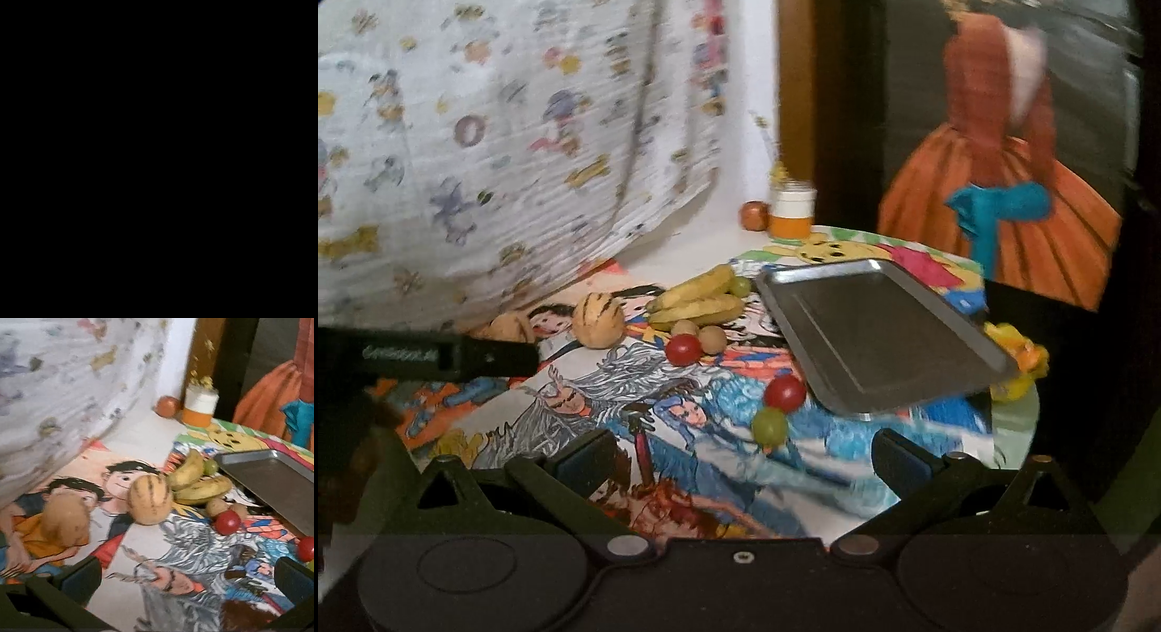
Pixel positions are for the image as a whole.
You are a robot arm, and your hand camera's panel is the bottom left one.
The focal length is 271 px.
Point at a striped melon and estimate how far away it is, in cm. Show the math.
Location: (150, 499)
Opposite edges: (146, 475), (153, 525)
Apparent span = √((153 - 146)² + (525 - 475)²) = 50 px
True span ≈ 5.1 cm
Depth = focal length · true span / apparent span = 271 · 5.1 / 50 = 27.6 cm
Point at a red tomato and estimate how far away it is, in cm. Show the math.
Location: (228, 521)
Opposite edges: (215, 529), (239, 517)
Apparent span = √((239 - 215)² + (529 - 517)²) = 27 px
True span ≈ 3.1 cm
Depth = focal length · true span / apparent span = 271 · 3.1 / 27 = 31.1 cm
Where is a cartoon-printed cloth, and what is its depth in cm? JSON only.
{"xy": [185, 569], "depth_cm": 24.5}
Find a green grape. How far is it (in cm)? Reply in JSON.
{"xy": [210, 467], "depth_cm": 43.6}
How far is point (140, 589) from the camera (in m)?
0.210
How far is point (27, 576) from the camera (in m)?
0.186
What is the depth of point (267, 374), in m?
0.842
